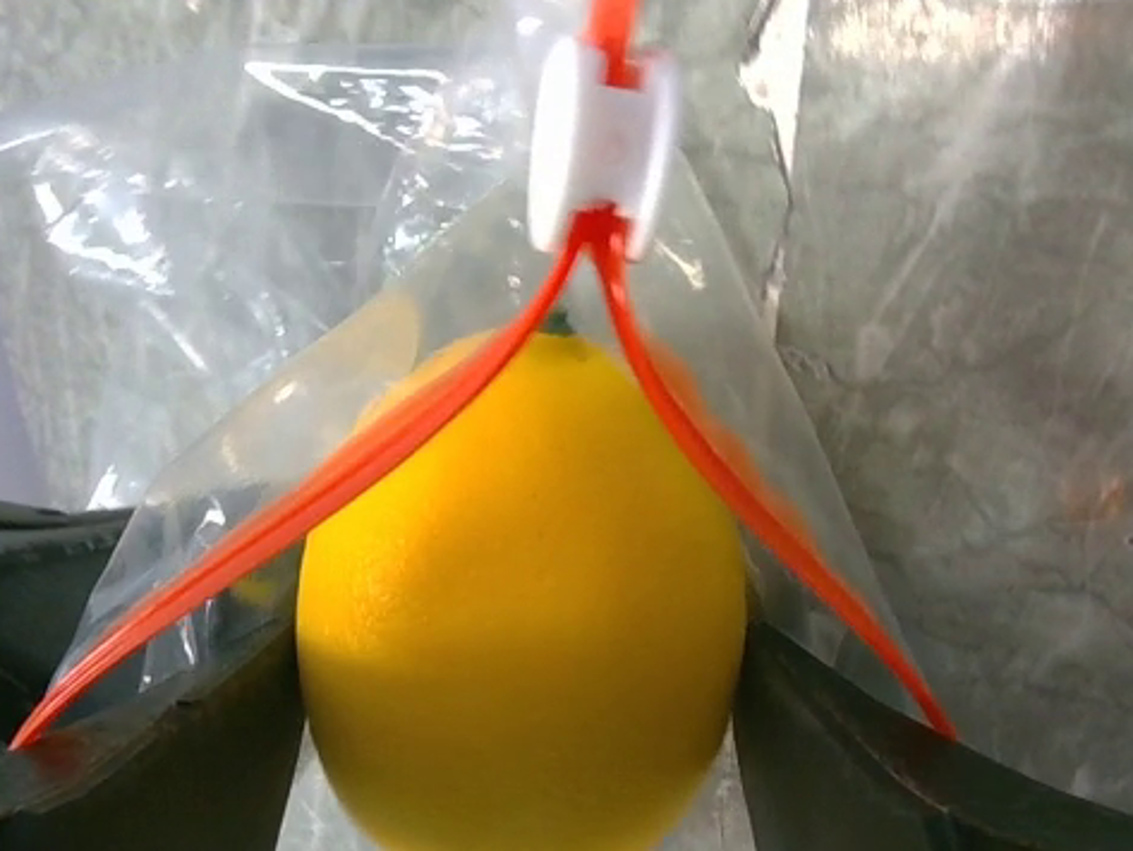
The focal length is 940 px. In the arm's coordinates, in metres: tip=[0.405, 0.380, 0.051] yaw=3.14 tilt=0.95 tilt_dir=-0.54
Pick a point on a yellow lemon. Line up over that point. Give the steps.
Yellow lemon: at (520, 614)
Where the gripper would land: (514, 641)
Error right in the picture ~ 0.021 m
Error up in the picture ~ 0.020 m
Picture right, in the arm's axes = (cos(yaw), sin(yaw)) = (cos(3.14), sin(3.14)) = (-1.000, 0.002)
Picture up, in the arm's axes = (-sin(yaw), cos(yaw)) = (-0.002, -1.000)
Move = error right * picture right + error up * picture up = 0.021 * (-1.000, 0.002) + 0.020 * (-0.002, -1.000) = (-0.021, -0.020) m
Goal = tip + move = (0.405, 0.380) + (-0.021, -0.020) = (0.384, 0.360) m
Distance to move = sqrt((-0.021)**2 + (-0.020)**2) = 0.029 m
Lined up already (within 0.02 m)? 0.029 >= 0.02, so no
